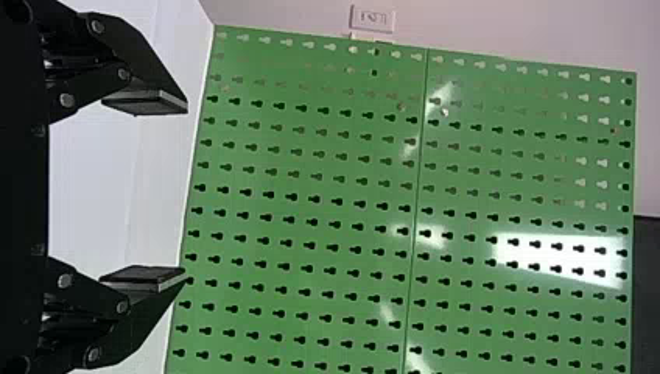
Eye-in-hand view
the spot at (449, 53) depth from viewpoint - 778 mm
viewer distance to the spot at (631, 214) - 754 mm
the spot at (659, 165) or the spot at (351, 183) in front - The spot at (351, 183)
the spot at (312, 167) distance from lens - 742 mm
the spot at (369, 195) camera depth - 740 mm
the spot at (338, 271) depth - 724 mm
